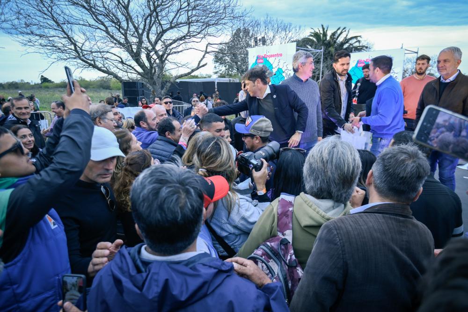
The camera is separated from the blue cap @ [255, 126] by 8 ft.
The camera's distance to the point at [404, 182] comes out to 4 ft.
The depth of the floral backpack is 4 ft.
The extra depth of the camera with telephoto lens @ [257, 157] over the white baseball cap @ [104, 145] is 1 ft.
